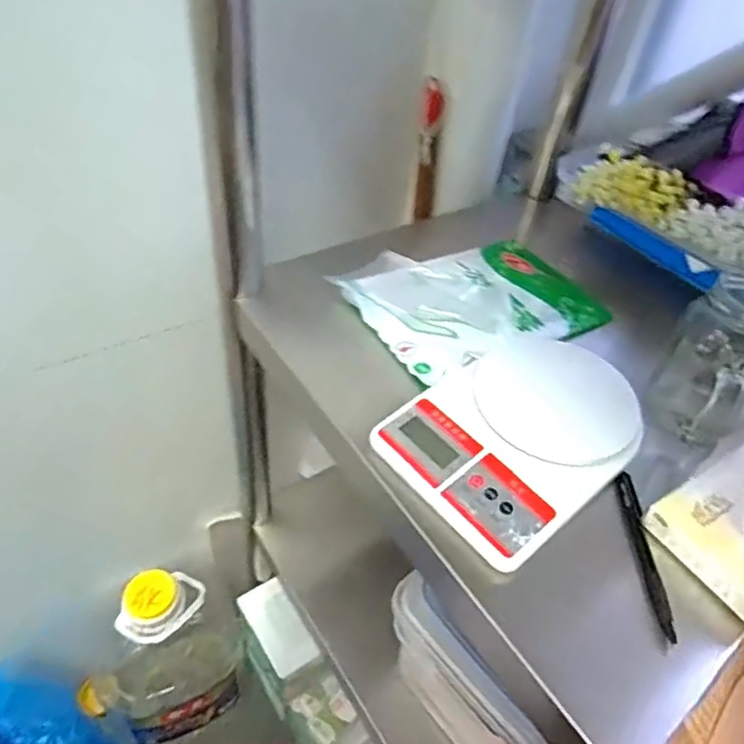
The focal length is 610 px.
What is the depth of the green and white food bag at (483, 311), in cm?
63.4
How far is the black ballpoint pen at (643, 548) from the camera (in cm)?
45.4
